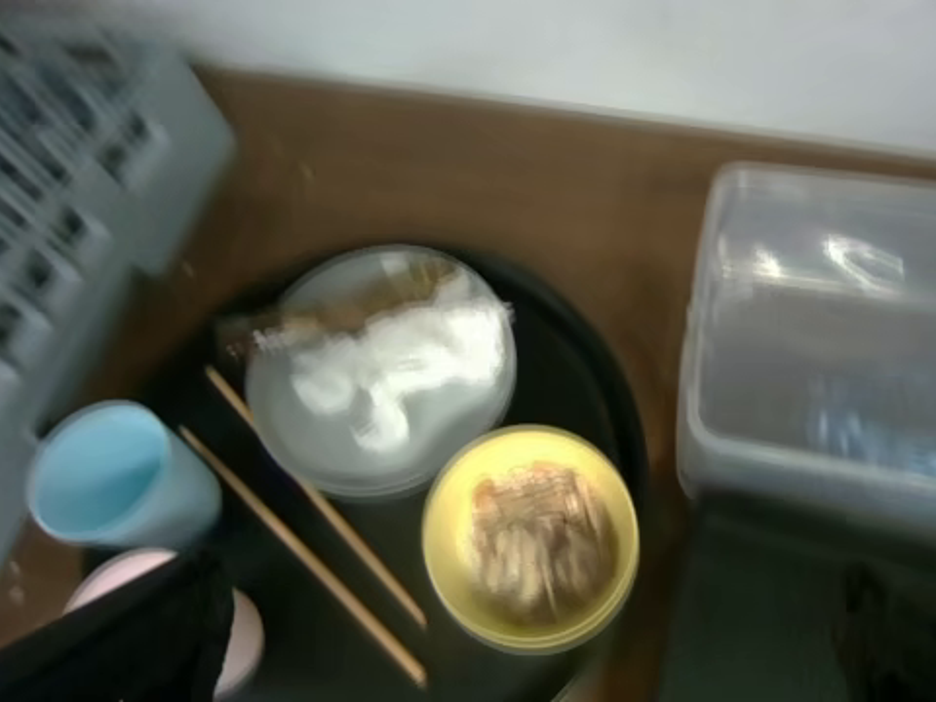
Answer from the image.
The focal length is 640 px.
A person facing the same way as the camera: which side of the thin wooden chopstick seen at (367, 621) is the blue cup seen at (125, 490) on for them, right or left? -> Left.
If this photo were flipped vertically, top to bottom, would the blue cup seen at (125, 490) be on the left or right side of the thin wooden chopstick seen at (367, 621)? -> Left.
